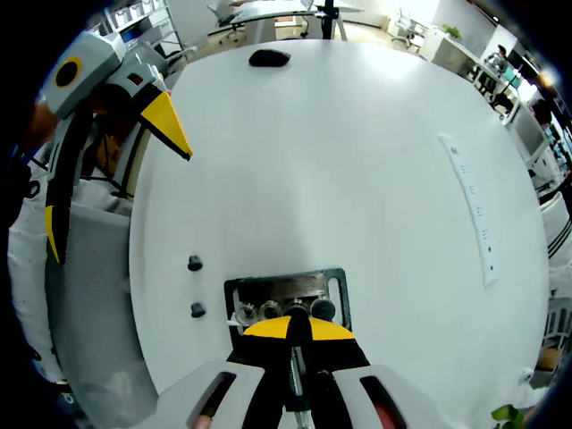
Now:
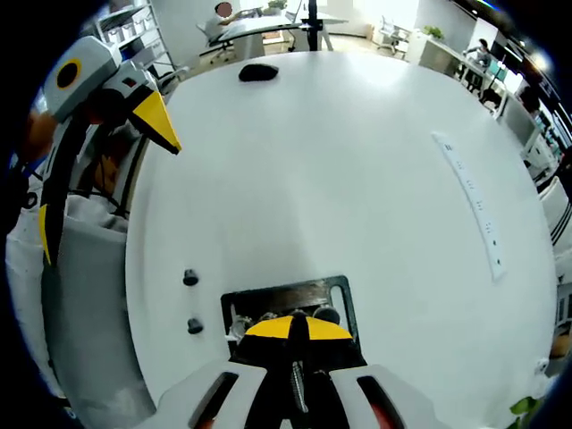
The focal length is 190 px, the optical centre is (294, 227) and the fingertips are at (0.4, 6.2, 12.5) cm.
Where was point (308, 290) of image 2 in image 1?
[308, 282]
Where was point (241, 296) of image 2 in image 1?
[243, 283]
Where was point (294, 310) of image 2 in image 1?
[293, 300]
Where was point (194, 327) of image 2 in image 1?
[197, 311]
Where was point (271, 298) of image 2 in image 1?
[272, 287]
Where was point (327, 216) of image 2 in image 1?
[329, 211]
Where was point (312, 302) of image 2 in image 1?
[311, 293]
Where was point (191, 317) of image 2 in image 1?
[194, 302]
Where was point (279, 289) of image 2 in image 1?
[279, 278]
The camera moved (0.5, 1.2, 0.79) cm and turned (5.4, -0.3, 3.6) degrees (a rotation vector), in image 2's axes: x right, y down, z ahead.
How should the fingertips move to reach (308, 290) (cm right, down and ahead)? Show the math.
In image 1: (308, 282)
Lens distortion: small
Without the rotation = (308, 282) rotated by (-5.4, 0.3, -3.6) degrees = (314, 301)
Disparity in y = 301 - 290 = 11 px
Pixels from centre = 301 - 227 = 74 px
Depth = (focal length × move down - pixels from centre × move ahead) / disparity = (190 × 1.2 - 74 × 0.79) / 11 = (228 - 58.46) / 11 = 169.54 / 11 = 15.4 cm
Right of the camera ≈ 1.2 cm
Down from the camera ≈ 5.4 cm
Offset = (right, down, depth) - fingertips = (1.2, 5.4, 15.4) - (0.4, 6.2, 12.5) = (0.8, -0.8, 2.9) cm
Between the fingers? no
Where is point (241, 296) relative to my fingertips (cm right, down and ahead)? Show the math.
In image 1: (243, 283)
Lens distortion: too large to triangulate
Estimated depth ≈ 15.0 cm
Right of the camera ≈ -4.5 cm
Down from the camera ≈ 5.8 cm
Offset = (right, down, depth) - fingertips = (-4.5, 5.8, 15.0) - (0.4, 6.2, 12.5) = (-4.9, -0.4, 2.5) cm
Between the fingers? no
